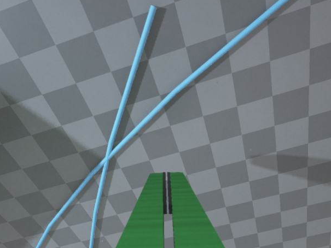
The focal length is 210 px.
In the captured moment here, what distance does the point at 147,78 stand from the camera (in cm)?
12.0

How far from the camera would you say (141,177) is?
154 mm

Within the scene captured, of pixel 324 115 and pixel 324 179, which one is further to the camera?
pixel 324 179

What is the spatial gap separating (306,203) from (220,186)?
78mm

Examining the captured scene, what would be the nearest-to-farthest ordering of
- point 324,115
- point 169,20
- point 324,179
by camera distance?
point 169,20 < point 324,115 < point 324,179

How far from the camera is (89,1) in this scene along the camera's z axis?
10.2cm

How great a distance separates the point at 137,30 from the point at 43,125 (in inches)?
3.26

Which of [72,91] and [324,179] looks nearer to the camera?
[72,91]

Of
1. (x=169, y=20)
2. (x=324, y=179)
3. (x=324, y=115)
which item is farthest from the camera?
(x=324, y=179)

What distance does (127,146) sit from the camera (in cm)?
14.1

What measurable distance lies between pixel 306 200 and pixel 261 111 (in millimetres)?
98

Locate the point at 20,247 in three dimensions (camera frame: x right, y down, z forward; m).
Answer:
(-0.129, 0.111, 0.186)

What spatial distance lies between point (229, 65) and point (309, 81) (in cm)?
5.1

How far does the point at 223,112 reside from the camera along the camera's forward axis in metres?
0.132

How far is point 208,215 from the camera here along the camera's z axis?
0.175 meters

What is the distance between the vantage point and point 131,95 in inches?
4.89

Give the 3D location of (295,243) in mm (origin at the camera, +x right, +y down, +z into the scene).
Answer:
(123, 113, 198)

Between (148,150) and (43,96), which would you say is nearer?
(43,96)

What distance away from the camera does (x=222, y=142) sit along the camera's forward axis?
14.2 cm

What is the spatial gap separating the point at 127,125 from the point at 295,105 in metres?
0.107

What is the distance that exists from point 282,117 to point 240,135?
0.028 metres

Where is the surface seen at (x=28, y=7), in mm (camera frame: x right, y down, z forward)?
(-67, -57, 102)

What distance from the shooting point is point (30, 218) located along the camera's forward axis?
0.169 meters
